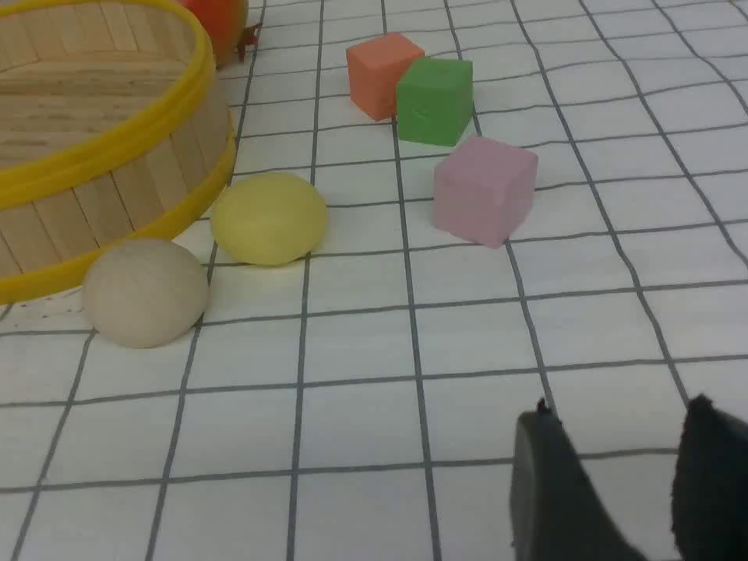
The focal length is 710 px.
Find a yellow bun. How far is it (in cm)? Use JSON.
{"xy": [269, 219], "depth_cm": 31.7}
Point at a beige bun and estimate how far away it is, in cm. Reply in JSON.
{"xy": [144, 293], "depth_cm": 29.1}
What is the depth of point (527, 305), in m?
0.298
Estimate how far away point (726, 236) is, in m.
0.314
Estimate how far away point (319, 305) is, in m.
0.313
